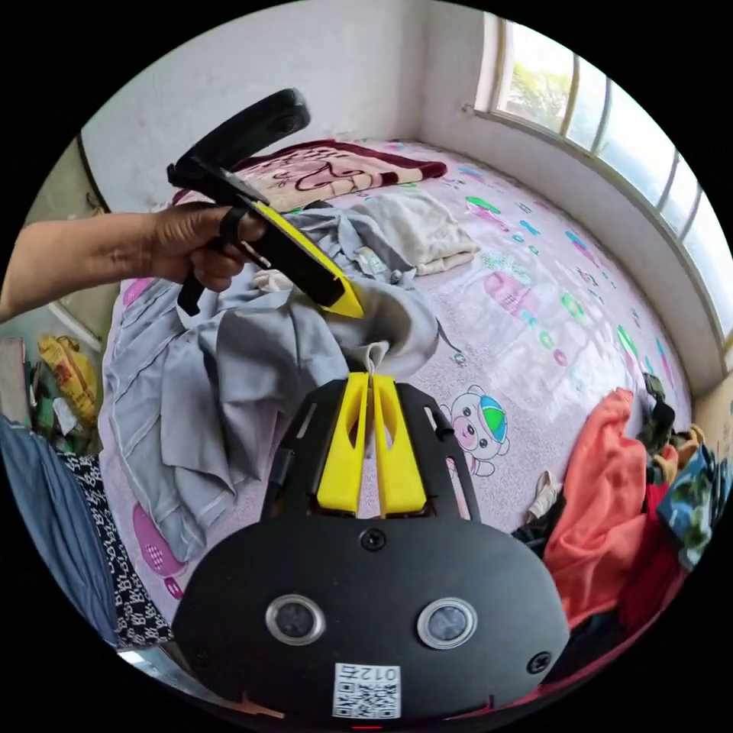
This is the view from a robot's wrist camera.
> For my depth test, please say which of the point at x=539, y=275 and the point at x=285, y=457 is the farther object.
the point at x=539, y=275
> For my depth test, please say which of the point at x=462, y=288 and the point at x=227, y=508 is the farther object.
the point at x=462, y=288
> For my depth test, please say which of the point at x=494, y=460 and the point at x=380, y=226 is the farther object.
the point at x=380, y=226
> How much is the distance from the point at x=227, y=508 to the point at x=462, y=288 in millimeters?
around 564 mm
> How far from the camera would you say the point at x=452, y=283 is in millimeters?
around 399 mm
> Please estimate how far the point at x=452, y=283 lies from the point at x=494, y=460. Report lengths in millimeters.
around 340 mm
